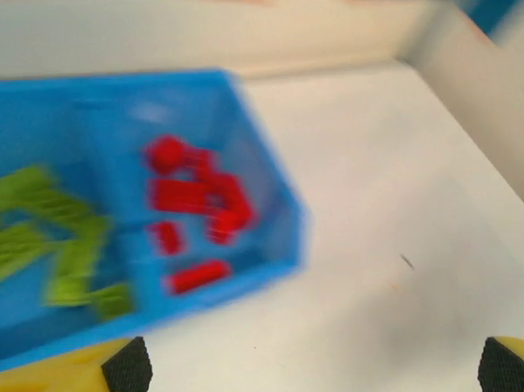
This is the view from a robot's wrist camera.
Prompt: How far must I translate sideways so my jaws align with the red legos seen at (196, 203), in cm? Digits only. Positive means right.
Response: -13.2

Prompt: Please estimate how far the red legos seen at (196, 203) lies ahead of the gripper tips along its pointing axis. I need it in cm. Digits only.
Response: 33.1

